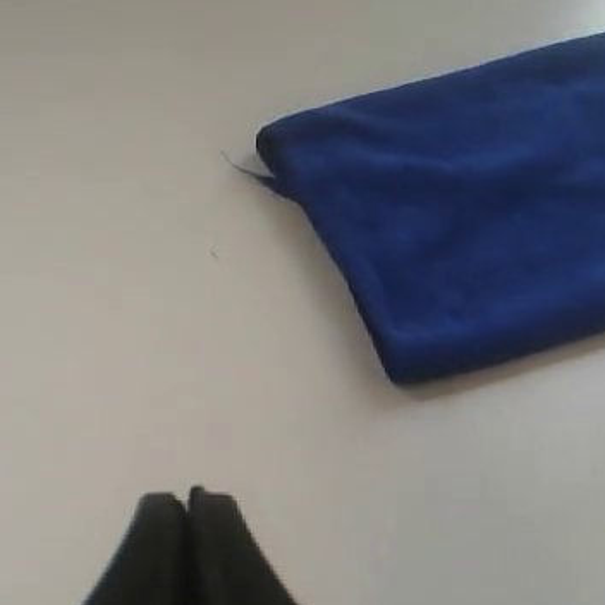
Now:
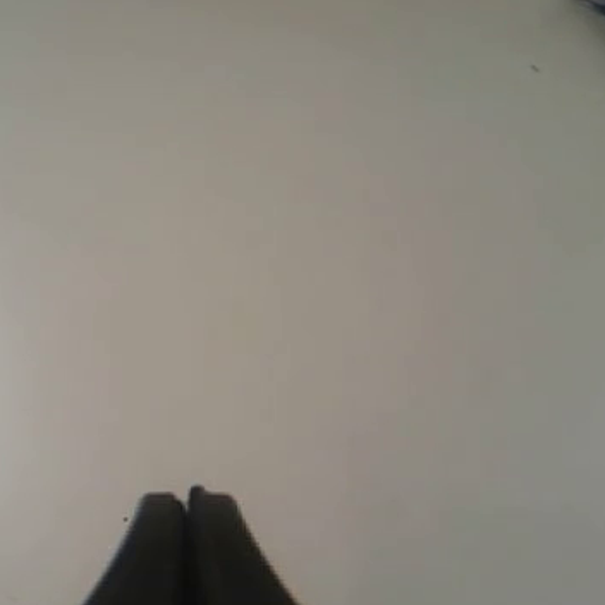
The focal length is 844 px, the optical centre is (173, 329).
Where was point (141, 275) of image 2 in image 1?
out of view
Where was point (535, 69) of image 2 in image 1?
[217, 252]
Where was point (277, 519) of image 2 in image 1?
out of view
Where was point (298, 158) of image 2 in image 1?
[28, 387]
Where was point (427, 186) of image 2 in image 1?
[142, 402]
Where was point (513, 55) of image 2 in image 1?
[198, 237]
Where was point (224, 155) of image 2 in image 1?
out of view
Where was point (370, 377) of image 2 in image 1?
out of view
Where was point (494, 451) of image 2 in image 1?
out of view
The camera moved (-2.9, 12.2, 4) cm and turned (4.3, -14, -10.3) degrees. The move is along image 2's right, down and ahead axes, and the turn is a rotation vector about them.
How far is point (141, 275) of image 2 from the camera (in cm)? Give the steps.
In image 1: out of view, so can't triangulate
Depth ≈ 30.7 cm
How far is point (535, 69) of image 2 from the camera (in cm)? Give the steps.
In image 1: (217, 252)
Lens distortion: small
Without the rotation = (217, 252) rotated by (-4.3, 14, 10.3) degrees = (437, 342)
Parallax in y = 342 - 69 = 273 px
Pixels from centre = 342 - 329 = 13 px
Depth = (focal length × move down - pixels from centre × move ahead) / parallax = (844 × 12.2 - 13 × 4) / 273 = (10296.8 - 52) / 273 = 10244.8 / 273 = 37.5 cm
